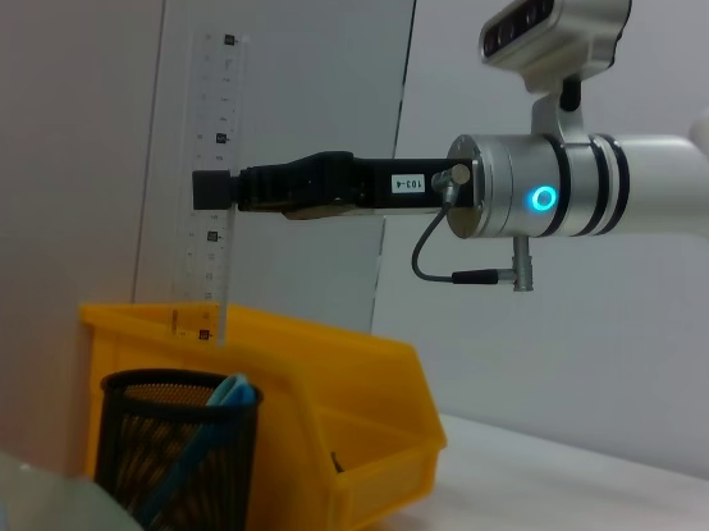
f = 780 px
At what distance from the camera does point (161, 500) appear? Tell me briefly.
Answer:
About 37.6 cm.
Is point (452, 264) less than 170 cm out from the lens? True or false?
Answer:
True.
Tell me how far it is between point (12, 394) and point (246, 257). Tell me briefly.
Answer:
I get 24.9 cm.
Give the depth of point (626, 106) relative to the camera. Tell me briefly.
Answer:
About 81.7 cm.
Which one is less deep in the scene, point (12, 394) or point (246, 257)? Tell me briefly.
Answer:
The nearer one is point (12, 394).
Which one is less deep in the scene, point (274, 468) or point (147, 103)? Tell me briefly.
Answer:
It looks like point (274, 468) is nearer.
What's the distance between point (452, 264) and point (147, 103)? Tell me briefly.
Answer:
44.0 cm or so.
